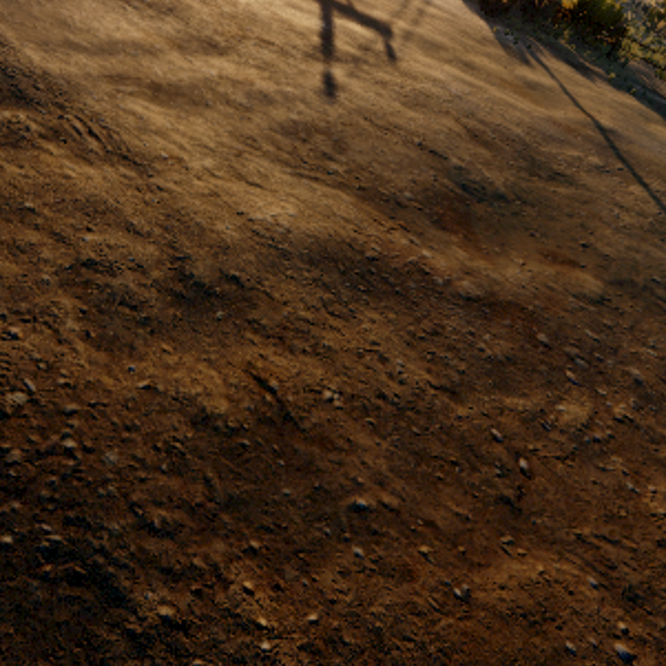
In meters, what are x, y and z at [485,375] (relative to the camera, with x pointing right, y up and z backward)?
(1.11, -0.31, -5.57)

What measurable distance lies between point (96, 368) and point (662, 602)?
3511 mm

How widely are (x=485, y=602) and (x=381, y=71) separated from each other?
8.70 m

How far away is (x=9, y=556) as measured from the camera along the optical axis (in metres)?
2.71

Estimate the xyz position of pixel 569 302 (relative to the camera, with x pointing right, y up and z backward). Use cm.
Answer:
(224, 31, -726)

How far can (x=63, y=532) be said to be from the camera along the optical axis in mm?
2876

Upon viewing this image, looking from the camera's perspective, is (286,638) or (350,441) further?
(350,441)

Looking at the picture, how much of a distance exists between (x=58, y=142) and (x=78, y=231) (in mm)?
1220

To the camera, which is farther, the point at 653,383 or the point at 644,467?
the point at 653,383

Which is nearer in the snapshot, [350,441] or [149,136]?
[350,441]

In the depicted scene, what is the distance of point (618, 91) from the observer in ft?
58.9

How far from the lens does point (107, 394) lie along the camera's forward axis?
353 centimetres

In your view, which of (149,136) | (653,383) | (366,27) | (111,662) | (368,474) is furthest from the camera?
(366,27)

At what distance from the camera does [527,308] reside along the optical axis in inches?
267

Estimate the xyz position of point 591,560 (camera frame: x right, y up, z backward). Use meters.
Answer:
(1.48, -1.33, -4.45)

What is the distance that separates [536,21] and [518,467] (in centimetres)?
2047

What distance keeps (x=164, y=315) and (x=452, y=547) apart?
211 centimetres

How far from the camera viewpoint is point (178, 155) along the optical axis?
5.87 meters

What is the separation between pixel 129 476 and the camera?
127 inches

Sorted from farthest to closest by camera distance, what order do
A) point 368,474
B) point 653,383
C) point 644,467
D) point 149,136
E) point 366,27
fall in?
point 366,27
point 653,383
point 149,136
point 644,467
point 368,474

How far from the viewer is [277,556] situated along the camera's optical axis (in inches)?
132

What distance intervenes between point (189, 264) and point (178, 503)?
76.5 inches

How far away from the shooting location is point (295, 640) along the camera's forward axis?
3049 mm
